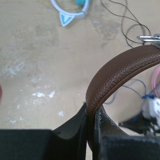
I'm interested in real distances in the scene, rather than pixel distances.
The distance separating the spot at pixel (107, 26) and the spot at pixel (60, 117) is roughly 35.6 cm.
Measured from the camera, the spot at pixel (112, 88) is 10.4 cm away.
The distance between the lens and the spot at pixel (51, 104) is 48.4 cm.
For the spot at pixel (69, 127) versus the spot at pixel (76, 105), the deeper object is the spot at pixel (76, 105).
The vector from the spot at pixel (51, 104) to the spot at pixel (152, 82) has a length of 36.2 cm.
